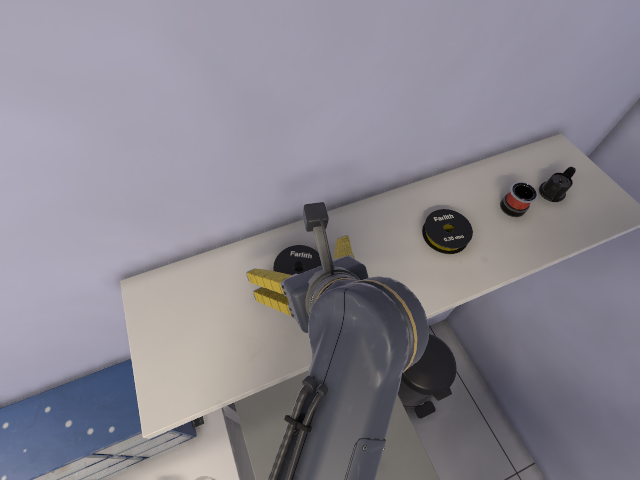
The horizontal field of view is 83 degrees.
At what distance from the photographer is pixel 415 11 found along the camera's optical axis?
0.407 meters

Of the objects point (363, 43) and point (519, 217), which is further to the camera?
point (519, 217)

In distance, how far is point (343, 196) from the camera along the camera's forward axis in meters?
0.643

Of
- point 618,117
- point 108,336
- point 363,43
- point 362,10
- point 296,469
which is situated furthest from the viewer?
point 618,117

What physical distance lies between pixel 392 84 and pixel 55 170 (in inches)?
16.14

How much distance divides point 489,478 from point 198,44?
194.2 centimetres

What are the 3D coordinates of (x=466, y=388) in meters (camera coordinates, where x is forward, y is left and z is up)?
(1.782, -0.717, -0.727)

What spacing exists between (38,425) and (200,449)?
395 millimetres

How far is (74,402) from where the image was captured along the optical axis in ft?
2.510

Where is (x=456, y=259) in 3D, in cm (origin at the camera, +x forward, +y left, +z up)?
(60.4, -22.7, -3.2)

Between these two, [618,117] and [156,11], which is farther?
[618,117]

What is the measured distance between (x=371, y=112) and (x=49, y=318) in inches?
23.58

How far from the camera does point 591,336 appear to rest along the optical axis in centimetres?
111.4

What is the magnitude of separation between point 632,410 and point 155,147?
1.414 metres

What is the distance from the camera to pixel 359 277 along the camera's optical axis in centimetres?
40.4

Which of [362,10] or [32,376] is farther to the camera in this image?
[32,376]

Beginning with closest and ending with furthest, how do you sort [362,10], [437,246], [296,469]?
[296,469]
[362,10]
[437,246]

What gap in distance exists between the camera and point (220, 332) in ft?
1.751

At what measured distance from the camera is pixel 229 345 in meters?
0.524

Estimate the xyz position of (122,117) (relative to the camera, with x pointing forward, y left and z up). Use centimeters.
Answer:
(37.1, 20.1, 12.5)

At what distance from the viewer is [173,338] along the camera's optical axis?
0.528 metres

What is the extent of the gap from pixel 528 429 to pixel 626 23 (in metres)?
1.600

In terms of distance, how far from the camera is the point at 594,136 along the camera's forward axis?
85.9 cm
